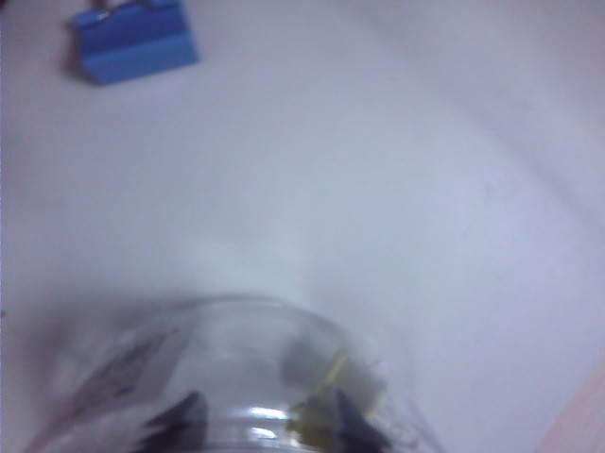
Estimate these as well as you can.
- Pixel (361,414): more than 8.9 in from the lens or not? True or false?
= false
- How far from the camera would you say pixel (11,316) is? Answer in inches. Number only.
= 4.2
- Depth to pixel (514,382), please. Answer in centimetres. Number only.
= 13.2
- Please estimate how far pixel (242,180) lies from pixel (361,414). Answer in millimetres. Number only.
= 77
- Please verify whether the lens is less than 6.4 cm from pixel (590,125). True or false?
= false
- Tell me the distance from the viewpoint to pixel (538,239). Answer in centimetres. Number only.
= 12.9
